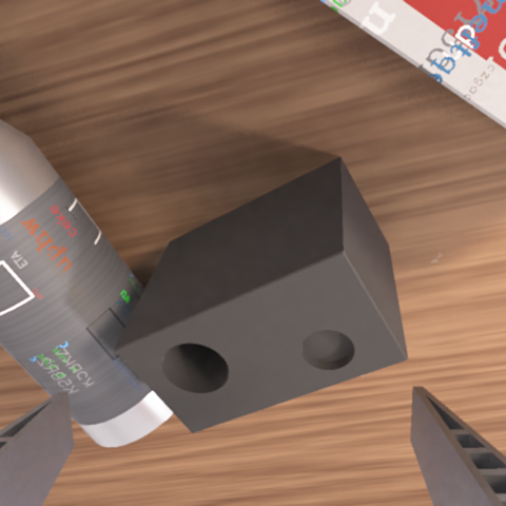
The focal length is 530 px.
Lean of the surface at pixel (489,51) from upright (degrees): 90 degrees
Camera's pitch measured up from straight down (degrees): 33 degrees
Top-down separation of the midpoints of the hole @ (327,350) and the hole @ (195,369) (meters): 0.05 m
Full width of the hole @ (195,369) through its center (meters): 0.02 m
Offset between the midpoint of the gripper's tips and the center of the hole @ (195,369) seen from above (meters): 0.04 m
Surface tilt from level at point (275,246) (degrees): 90 degrees
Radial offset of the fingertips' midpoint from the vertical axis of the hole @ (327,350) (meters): 0.03 m
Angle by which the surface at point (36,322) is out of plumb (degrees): 73 degrees
